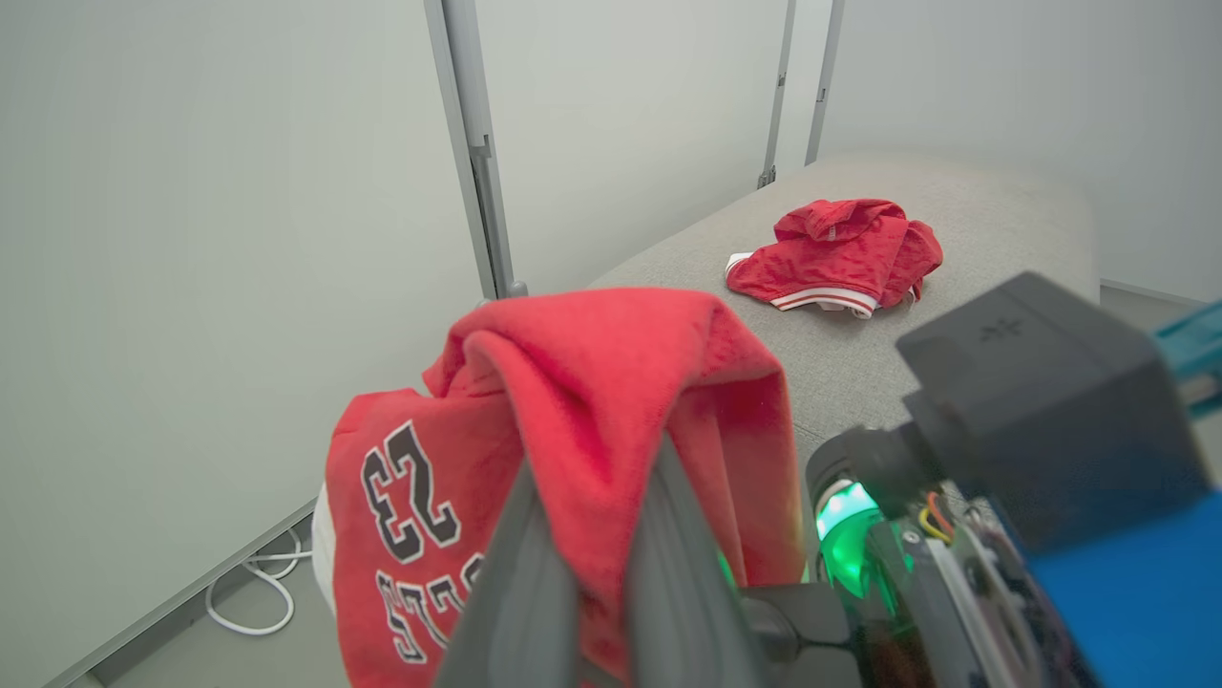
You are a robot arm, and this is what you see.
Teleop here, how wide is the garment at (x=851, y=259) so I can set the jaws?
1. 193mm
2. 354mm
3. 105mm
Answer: 3
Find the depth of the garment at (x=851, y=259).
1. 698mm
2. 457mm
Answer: 2
